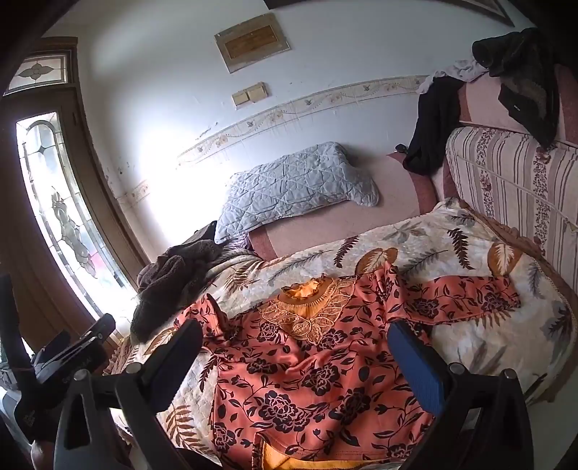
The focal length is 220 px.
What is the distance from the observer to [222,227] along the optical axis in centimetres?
85.5

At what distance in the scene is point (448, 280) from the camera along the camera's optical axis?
42.7cm

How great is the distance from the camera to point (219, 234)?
0.869 m

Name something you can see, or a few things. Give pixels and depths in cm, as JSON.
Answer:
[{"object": "bed", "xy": [470, 347], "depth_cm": 28.5}, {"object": "pillow", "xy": [296, 188], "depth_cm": 77.5}, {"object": "orange flowered dress", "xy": [318, 365], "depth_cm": 38.6}]

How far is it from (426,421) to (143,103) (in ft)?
5.636

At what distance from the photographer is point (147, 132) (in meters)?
0.956

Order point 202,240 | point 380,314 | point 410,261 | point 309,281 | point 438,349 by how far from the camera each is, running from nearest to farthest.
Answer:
point 438,349, point 380,314, point 410,261, point 309,281, point 202,240

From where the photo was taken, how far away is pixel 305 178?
783 mm

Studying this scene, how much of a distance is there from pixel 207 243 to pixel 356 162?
771 mm

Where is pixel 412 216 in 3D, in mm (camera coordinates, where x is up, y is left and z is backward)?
(154, -480, -794)

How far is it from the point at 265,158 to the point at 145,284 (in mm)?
824

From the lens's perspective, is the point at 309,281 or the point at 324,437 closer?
the point at 324,437

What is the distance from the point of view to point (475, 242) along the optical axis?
1.627ft

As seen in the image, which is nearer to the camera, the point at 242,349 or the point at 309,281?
the point at 242,349

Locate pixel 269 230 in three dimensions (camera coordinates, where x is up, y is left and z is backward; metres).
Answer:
(0.101, 0.096, -0.895)

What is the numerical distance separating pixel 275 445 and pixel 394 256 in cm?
57.4

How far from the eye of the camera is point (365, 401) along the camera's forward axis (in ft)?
0.939

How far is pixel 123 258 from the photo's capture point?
1.092 meters
